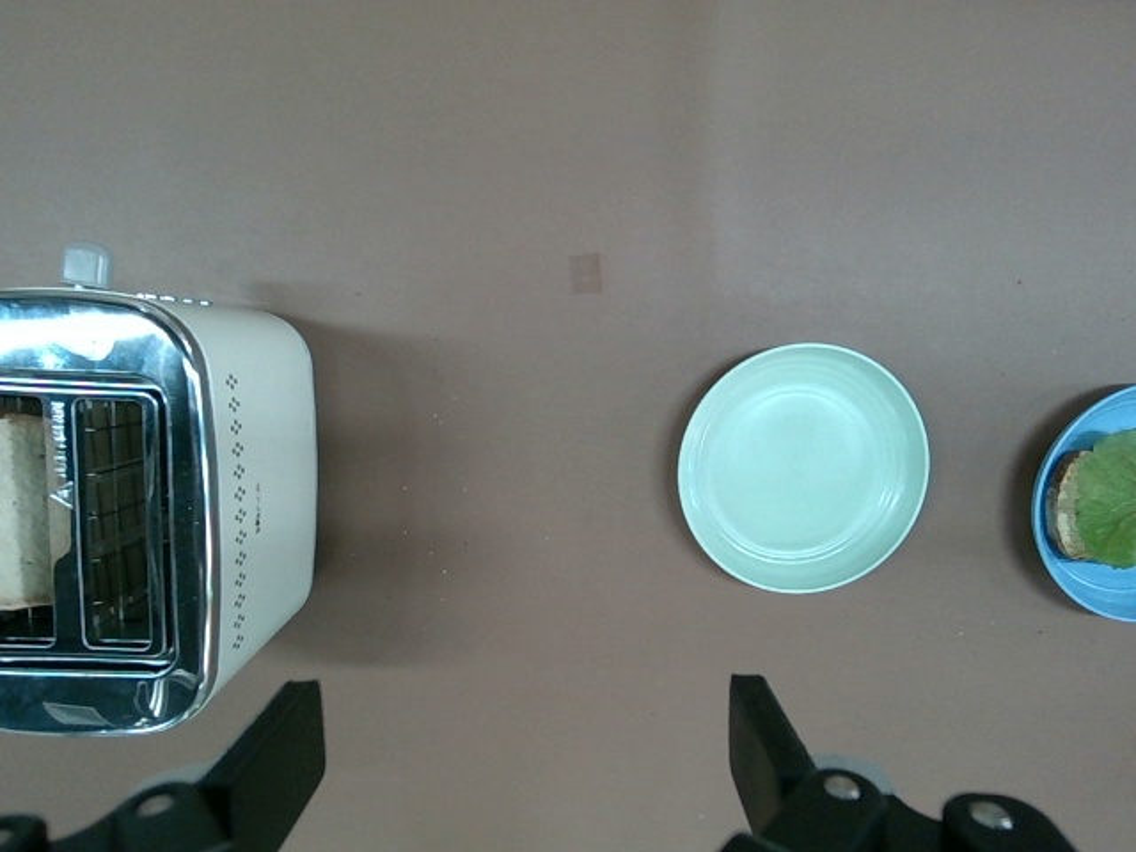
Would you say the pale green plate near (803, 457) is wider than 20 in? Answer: No.
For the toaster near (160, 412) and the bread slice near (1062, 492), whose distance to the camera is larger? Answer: The bread slice.
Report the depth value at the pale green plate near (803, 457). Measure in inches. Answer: 21.8 in.
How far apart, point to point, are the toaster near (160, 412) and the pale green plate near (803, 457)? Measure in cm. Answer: 44.7 cm.
